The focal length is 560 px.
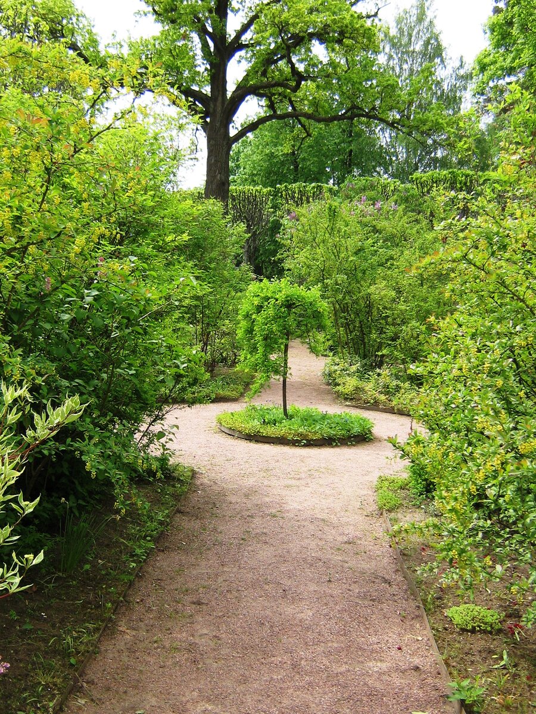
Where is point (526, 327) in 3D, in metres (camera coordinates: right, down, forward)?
(1.31, -0.15, 2.85)

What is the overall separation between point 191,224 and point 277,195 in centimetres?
1447

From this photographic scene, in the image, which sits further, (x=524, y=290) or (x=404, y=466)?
(x=404, y=466)

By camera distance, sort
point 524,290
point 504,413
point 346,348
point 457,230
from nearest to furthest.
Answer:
point 504,413
point 524,290
point 457,230
point 346,348

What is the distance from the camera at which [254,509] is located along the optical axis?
207 inches

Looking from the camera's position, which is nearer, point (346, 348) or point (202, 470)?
point (202, 470)

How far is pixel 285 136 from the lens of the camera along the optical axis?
68.6ft

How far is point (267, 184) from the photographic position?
96.1ft

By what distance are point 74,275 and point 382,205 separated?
14787mm

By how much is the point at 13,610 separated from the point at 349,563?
2.34 meters

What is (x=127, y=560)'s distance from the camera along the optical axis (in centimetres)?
391

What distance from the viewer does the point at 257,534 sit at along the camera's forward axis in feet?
15.4

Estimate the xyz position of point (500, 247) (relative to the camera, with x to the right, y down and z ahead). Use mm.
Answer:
(1251, -591, 3029)

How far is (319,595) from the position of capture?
3.75 m

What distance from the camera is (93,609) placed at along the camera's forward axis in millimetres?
3221

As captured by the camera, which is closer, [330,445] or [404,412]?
[330,445]

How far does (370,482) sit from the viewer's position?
624 centimetres

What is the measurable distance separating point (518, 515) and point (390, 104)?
51.2 feet

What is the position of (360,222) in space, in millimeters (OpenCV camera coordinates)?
(2415, -3502, 14680)

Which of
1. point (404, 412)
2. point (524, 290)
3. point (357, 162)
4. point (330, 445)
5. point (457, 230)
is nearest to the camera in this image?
point (524, 290)

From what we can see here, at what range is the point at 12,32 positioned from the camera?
38.2ft

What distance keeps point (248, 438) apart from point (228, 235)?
614 cm

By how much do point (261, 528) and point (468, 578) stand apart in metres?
2.52
